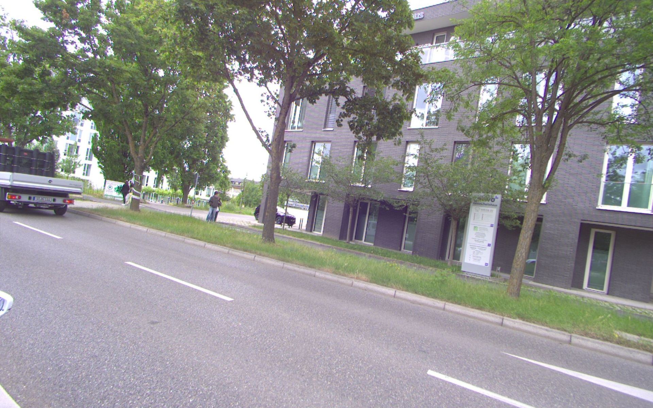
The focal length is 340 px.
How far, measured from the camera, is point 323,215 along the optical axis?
24.0 m

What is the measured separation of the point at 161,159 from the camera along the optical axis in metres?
30.3

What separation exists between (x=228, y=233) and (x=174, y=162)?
965 inches

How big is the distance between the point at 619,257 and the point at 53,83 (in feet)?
87.5

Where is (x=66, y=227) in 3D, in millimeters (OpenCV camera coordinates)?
(-8040, 430, 10316)

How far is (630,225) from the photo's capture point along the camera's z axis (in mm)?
13480

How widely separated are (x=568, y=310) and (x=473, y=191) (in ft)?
22.5

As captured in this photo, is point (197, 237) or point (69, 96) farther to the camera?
point (69, 96)

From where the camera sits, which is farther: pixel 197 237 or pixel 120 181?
pixel 120 181

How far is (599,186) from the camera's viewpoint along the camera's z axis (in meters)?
13.9

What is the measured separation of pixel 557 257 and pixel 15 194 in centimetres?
2074

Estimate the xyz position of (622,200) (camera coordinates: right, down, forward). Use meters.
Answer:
(11.96, -0.49, 13.63)

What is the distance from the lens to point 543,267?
14710mm

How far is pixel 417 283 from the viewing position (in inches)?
297

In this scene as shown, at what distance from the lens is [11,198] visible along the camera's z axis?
435 inches

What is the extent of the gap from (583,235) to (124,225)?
1927 cm

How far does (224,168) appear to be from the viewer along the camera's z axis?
37.0 metres

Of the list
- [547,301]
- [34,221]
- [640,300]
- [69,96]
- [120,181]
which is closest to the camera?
[547,301]

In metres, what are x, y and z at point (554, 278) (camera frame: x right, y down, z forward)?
(9.79, 2.72, 14.49)

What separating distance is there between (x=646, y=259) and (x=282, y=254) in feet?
49.8

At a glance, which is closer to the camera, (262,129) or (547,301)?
(547,301)

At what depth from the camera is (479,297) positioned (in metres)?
6.59

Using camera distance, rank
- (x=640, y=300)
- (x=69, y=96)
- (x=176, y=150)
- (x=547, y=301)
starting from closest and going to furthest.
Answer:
(x=547, y=301), (x=640, y=300), (x=69, y=96), (x=176, y=150)
